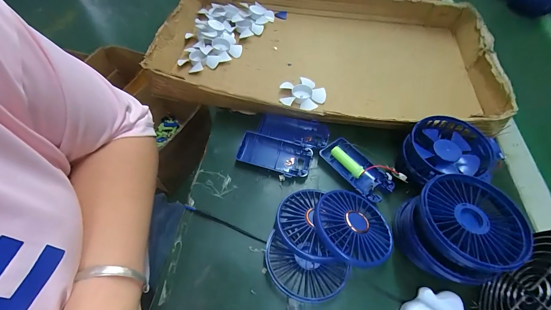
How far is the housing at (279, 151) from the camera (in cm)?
34.2
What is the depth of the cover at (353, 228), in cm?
27.8
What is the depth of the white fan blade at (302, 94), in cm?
40.8
